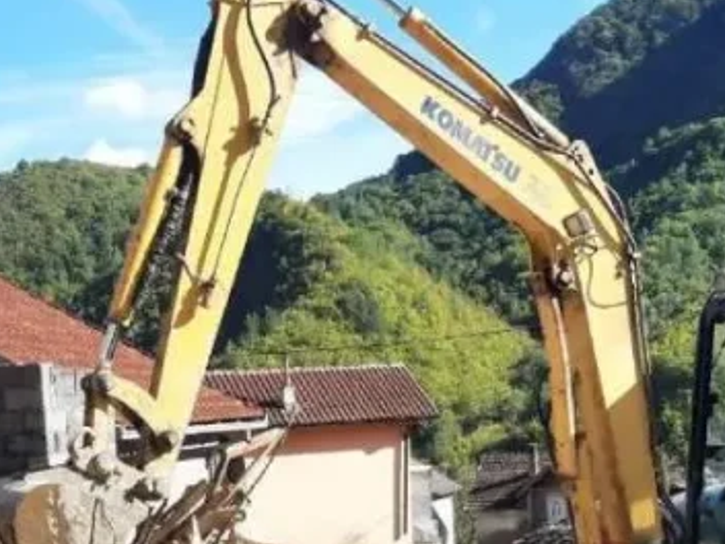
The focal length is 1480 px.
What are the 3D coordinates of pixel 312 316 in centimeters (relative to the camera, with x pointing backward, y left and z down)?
(-5480, 187, 164)

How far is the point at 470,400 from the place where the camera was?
61.6 metres

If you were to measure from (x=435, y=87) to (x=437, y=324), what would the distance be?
2194 inches

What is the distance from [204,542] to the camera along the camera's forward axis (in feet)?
30.2

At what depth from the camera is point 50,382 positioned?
9.75 metres

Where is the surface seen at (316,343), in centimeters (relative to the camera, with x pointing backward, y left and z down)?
(-5285, 165, 253)

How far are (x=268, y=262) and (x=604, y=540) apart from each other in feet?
164

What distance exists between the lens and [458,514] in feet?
138

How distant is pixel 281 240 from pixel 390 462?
3103 centimetres

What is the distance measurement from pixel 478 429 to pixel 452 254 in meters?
10.6

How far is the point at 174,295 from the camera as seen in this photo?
20.7 ft

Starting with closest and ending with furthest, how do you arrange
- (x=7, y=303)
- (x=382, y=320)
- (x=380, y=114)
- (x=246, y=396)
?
(x=380, y=114) < (x=7, y=303) < (x=246, y=396) < (x=382, y=320)

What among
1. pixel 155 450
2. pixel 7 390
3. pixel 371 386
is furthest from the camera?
pixel 371 386

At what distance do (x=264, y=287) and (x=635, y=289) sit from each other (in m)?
49.3

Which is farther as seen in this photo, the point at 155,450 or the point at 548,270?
the point at 548,270

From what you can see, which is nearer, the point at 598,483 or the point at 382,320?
the point at 598,483

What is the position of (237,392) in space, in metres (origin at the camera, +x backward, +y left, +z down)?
(-23.84, 2.01, 1.94)

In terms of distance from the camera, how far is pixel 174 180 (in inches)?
250

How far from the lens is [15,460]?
9755 mm

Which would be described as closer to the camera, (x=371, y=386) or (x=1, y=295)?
(x=1, y=295)

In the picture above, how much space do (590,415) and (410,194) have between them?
67.7 metres

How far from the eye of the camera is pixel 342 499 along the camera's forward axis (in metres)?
25.6

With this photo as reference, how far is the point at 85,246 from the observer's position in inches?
2192
